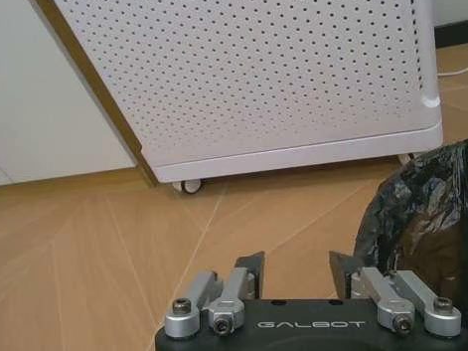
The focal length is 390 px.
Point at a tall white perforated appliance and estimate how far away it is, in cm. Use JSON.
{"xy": [251, 51], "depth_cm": 61.6}
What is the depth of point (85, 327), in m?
0.646
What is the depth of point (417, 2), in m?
0.529
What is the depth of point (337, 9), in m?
0.546
